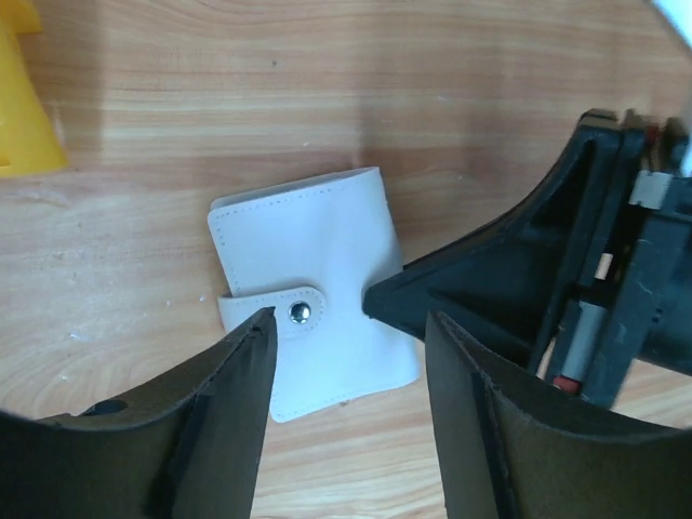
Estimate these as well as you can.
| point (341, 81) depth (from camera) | 215 millimetres |
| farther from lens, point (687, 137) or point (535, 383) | point (687, 137) |
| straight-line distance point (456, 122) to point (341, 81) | 63 millimetres |
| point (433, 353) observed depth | 131 millimetres |
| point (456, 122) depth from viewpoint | 236 millimetres |
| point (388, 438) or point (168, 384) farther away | point (388, 438) |
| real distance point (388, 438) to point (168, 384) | 191 millimetres |
